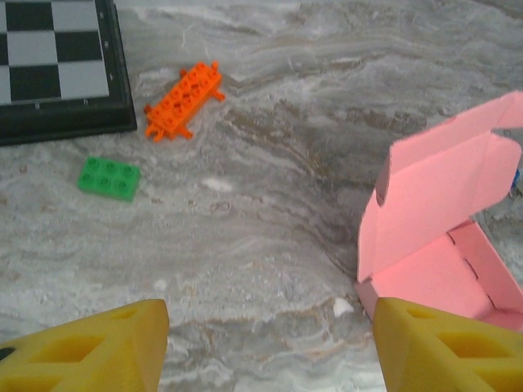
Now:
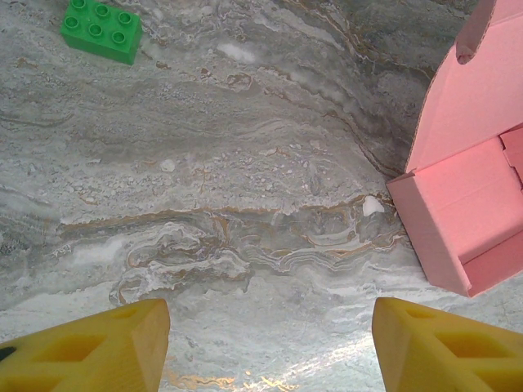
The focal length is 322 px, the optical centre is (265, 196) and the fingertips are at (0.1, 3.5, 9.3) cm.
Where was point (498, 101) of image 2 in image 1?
[431, 214]
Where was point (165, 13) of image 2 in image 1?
[159, 159]
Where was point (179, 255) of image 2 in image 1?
[169, 367]
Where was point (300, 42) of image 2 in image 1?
[269, 171]
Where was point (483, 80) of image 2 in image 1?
[410, 203]
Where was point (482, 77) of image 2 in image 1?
[409, 201]
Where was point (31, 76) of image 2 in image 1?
[50, 219]
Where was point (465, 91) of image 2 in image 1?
[397, 213]
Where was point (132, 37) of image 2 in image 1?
[133, 184]
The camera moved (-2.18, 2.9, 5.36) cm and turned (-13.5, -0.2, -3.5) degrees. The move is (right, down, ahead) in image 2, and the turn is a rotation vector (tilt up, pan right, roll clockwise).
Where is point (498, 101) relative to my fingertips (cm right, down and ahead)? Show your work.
Same point in image 1: (431, 214)
Lens distortion: small
With the camera's turn undone = (431, 214) rotated by (13.5, 0.2, 3.5) degrees = (435, 148)
Parallax in x = 435 − 498 = -63 px
Pixels from centre = 435 − 265 = 170 px
Depth = (focal length × move right − pixels from centre × move ahead) / parallax = (322 × (-2.18) − 170 × 5.36) / (-63) = (-701.96 − 911.2) / (-63) = -1613.16 / (-63) = 25.6 cm
Right of the camera ≈ 18.9 cm
Down from the camera ≈ -7.7 cm
Offset = (right, down, depth) − fingertips = (18.9, -7.7, 25.6) − (0.1, 3.5, 9.3) = (18.8, -11.2, 16.3) cm
Between the fingers? no
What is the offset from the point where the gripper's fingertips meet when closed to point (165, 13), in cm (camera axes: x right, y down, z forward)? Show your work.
Same point in image 1: (159, 159)
Lens distortion: small
With the camera's turn undone = (159, 159) rotated by (13.5, 0.2, 3.5) degrees = (159, 72)
Parallax in y = 72 − 13 = 59 px
Pixels from centre = 72 − 196 = -124 px
Depth = (focal length × move down − pixels from centre × move ahead) / parallax = (322 × 2.9 − (-124) × 5.36) / 59 = (933.8 − (-664.64)) / 59 = 1598.44 / 59 = 27.1 cm
Right of the camera ≈ -8.5 cm
Down from the camera ≈ -15.6 cm
Offset = (right, down, depth) − fingertips = (-8.5, -15.6, 27.1) − (0.1, 3.5, 9.3) = (-8.6, -19.1, 17.8) cm
Between the fingers? no
